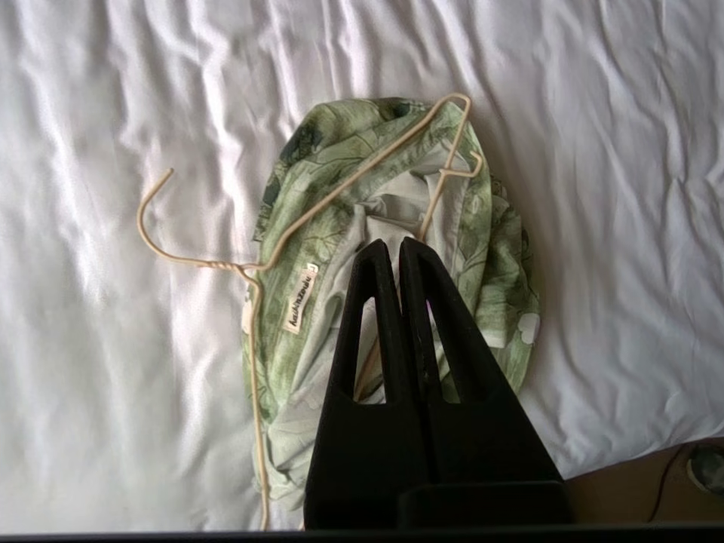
* **deeper of the spot at x=547, y=240 and the spot at x=102, y=41:** the spot at x=547, y=240
* **the spot at x=602, y=329 depth:** 0.51 meters
* **camera depth of the spot at x=566, y=428:** 0.52 meters
* **the spot at x=566, y=428–the spot at x=91, y=167 distance:** 0.52 meters
* **the spot at x=317, y=84 camera range:** 0.42 meters
* **the spot at x=75, y=35 depth:** 0.37 meters
* **sensor-to-spot at x=91, y=167 distance:** 0.39 meters
